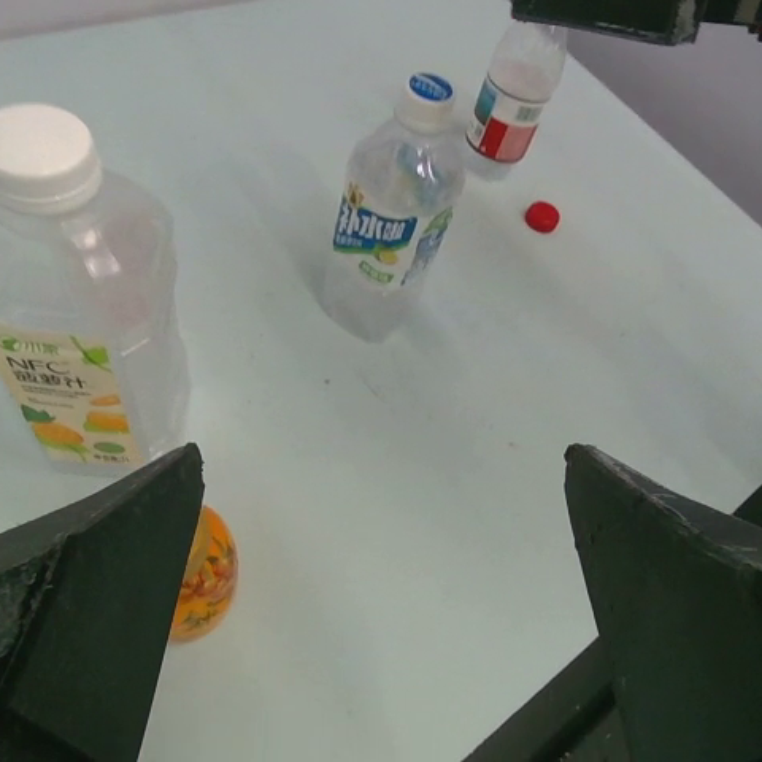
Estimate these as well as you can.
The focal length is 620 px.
If the small bottle @ column 407, row 170 were moved to exactly where the large bottle @ column 64, row 261 is, would it look bigger in the photo?
yes
Which of the small bottle @ column 407, row 170 or the large bottle @ column 64, row 261 would come nearer the other if slid leftward in the camera's view?
the small bottle
If the image were rotated by 180 degrees, would the large bottle @ column 64, row 261 lie to the left or right of the small bottle @ column 407, row 170?
right
Is `depth(the large bottle @ column 64, row 261) - depth(the small bottle @ column 407, row 170)` positive or negative?
negative
